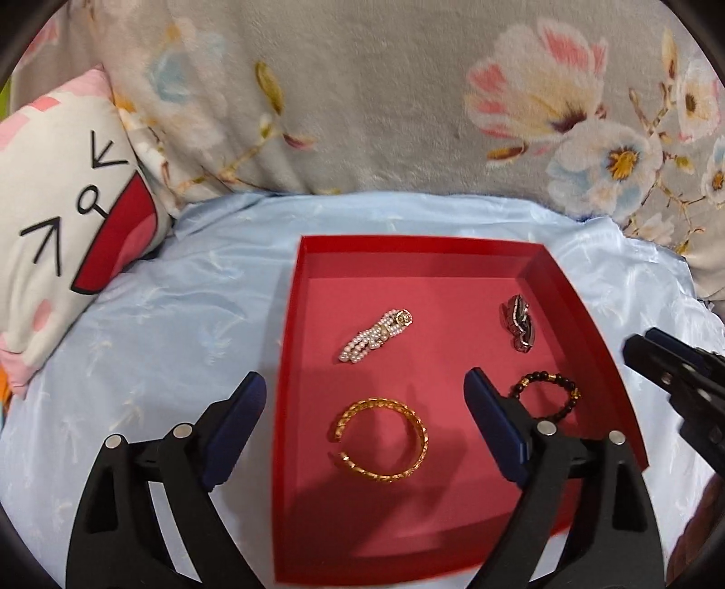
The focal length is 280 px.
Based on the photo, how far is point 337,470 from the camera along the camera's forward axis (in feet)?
0.48

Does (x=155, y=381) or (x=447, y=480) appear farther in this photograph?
(x=155, y=381)

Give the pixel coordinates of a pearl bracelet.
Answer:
(376, 335)

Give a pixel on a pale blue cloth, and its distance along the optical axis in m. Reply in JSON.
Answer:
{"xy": [172, 326], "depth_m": 0.212}

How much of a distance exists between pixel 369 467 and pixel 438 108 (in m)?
0.34

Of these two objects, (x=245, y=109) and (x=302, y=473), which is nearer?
(x=302, y=473)

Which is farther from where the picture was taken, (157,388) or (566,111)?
(566,111)

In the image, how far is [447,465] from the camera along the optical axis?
0.15 meters

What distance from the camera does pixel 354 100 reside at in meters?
0.25

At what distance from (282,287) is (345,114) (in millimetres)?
204

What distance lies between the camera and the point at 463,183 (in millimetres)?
334

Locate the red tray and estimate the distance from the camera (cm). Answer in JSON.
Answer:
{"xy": [571, 290], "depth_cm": 20.2}

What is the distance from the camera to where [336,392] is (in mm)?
185

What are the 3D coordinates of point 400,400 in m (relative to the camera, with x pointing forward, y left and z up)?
(0.183, -0.026, -0.074)

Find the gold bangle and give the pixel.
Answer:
(382, 438)

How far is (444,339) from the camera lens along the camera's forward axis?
219 millimetres

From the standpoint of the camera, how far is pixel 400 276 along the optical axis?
26.4 centimetres

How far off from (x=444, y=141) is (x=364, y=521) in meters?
0.37

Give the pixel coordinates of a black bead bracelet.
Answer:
[548,393]

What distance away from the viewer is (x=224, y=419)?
0.08m

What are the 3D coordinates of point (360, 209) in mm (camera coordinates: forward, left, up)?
(328, 3, 103)

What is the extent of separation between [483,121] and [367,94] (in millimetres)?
136

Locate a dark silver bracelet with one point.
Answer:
[519, 321]
